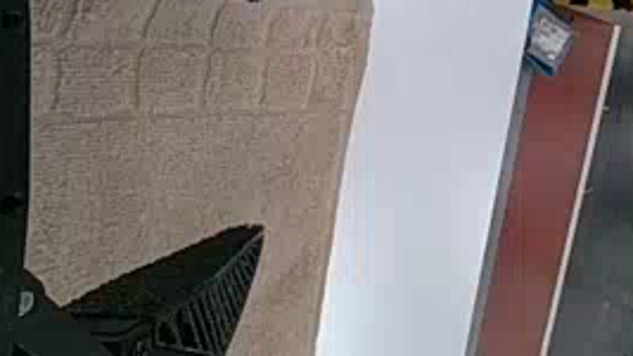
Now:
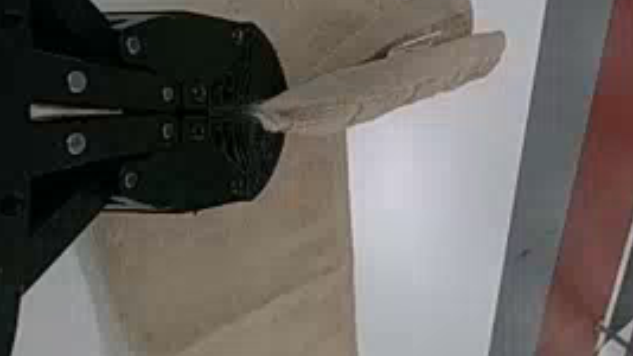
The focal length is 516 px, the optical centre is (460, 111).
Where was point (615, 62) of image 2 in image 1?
[521, 188]
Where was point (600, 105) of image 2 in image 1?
[508, 231]
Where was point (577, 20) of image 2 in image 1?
hidden
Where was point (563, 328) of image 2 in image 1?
out of view
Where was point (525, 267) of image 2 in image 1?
out of view
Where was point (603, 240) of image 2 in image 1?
out of view
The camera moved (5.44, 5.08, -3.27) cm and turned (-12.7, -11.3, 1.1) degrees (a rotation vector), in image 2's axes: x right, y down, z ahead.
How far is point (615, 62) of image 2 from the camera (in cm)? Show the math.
Match in image 1: (521, 188)
Lens distortion: small
With the camera's turn undone = (521, 188) rotated by (12.7, 11.3, -1.1) degrees = (628, 71)
Parallax in x = 628 − 615 = 13 px
Pixels from centre = 628 − 460 = 168 px
Depth = (focal length × move right − pixels from centre × move ahead) ÷ parallax = (516 × 5.44 − 168 × (-3.27)) ÷ 13 = (2807.04 − (-549.36)) ÷ 13 = 3356.4 ÷ 13 = 258.2 cm
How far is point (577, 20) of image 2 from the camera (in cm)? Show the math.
Match in image 1: hidden, so can't triangulate
Estimated depth ≈ 230.0 cm
